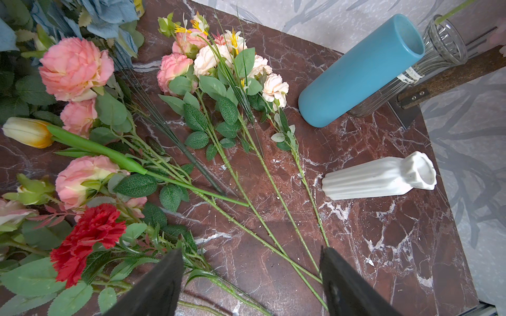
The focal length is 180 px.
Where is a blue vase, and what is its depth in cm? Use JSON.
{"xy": [392, 48], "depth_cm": 25.4}
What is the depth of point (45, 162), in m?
0.245
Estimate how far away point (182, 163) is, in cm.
30.9
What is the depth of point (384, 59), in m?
0.267
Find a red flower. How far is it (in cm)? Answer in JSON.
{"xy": [97, 227], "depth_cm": 17.7}
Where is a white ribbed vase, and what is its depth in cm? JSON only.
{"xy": [389, 176], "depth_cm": 27.4}
